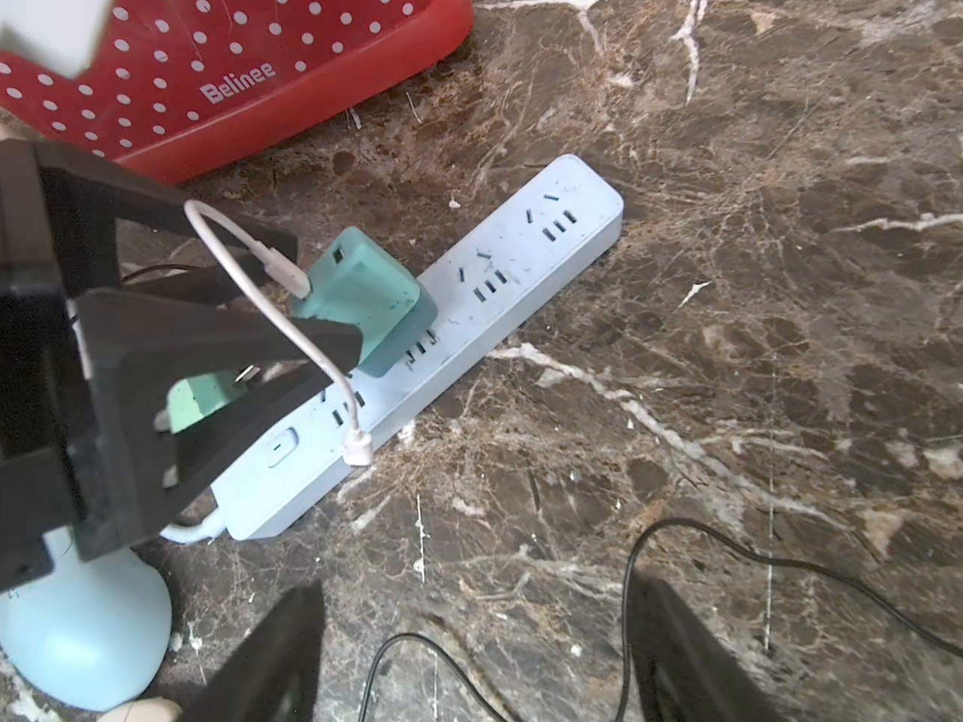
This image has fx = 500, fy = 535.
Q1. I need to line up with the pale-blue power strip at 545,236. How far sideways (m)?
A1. 0.03 right

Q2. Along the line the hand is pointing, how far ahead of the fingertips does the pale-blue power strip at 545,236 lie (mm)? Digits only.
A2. 166

